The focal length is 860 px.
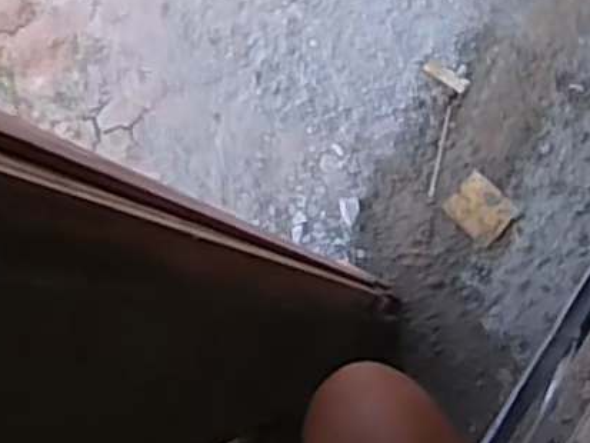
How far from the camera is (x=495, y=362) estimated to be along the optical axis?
5.954 feet

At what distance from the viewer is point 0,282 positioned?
73.0cm

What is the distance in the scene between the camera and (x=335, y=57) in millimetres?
1966

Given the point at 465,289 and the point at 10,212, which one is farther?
the point at 465,289

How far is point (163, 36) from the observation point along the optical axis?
2052 mm

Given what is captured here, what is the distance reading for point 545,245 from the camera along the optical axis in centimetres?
179.7

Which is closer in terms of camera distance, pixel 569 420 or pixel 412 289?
pixel 569 420

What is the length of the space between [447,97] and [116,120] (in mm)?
747

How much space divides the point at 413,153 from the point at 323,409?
4.293 feet

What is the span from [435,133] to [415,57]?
0.593 feet

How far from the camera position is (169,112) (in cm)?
202.2

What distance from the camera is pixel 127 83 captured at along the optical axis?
204.6cm

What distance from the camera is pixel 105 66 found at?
2.058 metres

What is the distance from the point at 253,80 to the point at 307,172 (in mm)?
251

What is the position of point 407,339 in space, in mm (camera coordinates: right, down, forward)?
(244, 254, 1847)

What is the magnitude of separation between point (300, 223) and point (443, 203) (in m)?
0.315

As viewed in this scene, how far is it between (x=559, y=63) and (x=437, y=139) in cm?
32.1

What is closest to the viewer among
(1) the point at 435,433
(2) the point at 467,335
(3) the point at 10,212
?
(1) the point at 435,433

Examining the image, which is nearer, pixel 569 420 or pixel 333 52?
pixel 569 420

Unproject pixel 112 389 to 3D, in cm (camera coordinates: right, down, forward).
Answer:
(-15.8, 14.9, 80.6)

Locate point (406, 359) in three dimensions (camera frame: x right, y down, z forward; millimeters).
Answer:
(239, 295, 1836)

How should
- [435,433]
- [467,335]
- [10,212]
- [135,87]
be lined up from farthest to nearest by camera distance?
[135,87] → [467,335] → [10,212] → [435,433]

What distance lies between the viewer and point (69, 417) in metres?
0.784
